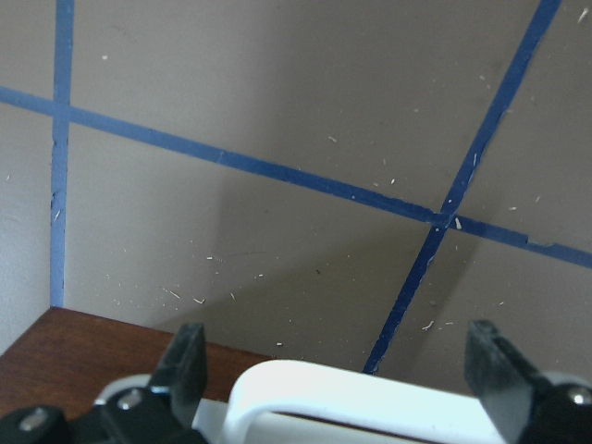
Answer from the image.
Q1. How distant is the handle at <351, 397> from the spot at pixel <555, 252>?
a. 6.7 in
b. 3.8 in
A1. a

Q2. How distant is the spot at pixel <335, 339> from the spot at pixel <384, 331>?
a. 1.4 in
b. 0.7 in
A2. a

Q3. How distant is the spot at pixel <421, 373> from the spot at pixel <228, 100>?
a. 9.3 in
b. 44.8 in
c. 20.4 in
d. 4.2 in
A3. a

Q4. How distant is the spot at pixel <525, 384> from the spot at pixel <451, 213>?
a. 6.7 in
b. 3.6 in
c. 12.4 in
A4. a

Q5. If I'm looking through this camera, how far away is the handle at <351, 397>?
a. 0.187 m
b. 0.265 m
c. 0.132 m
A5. a

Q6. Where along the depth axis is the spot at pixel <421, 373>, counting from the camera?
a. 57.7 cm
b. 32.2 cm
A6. b

